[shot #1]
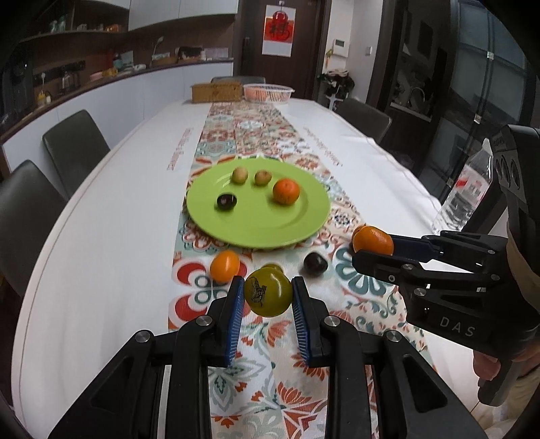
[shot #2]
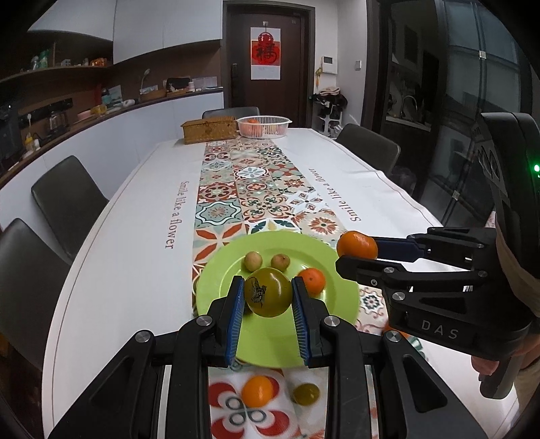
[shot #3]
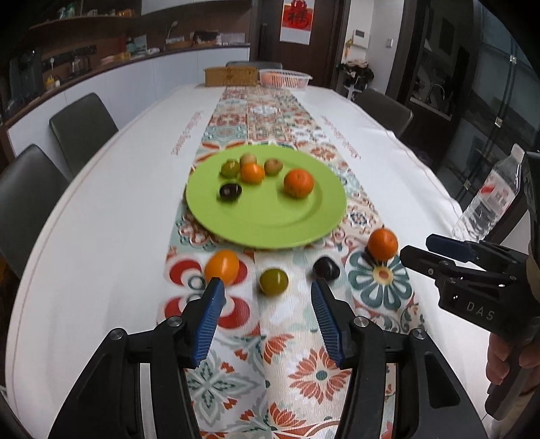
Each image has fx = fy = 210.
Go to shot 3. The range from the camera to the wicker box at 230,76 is 769 mm.
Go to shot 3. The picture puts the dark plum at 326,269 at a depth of 195 mm.
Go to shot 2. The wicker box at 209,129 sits 846 mm from the camera.
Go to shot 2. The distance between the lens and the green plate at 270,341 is 214 mm.
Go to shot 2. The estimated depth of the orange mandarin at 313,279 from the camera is 252 mm.
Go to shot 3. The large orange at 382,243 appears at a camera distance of 210 mm.
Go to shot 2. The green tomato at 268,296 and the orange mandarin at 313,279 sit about 160 mm from each other.
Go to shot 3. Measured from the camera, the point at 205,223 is 220 mm away.
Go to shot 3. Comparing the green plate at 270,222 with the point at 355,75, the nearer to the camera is the green plate at 270,222.
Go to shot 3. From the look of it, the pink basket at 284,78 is 782 mm from the camera.
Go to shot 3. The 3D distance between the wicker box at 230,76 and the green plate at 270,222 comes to 896 mm.
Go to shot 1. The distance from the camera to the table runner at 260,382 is 151 mm.
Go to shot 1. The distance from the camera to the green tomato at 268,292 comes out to 106 mm.
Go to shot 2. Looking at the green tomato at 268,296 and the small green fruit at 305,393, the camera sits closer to the green tomato.
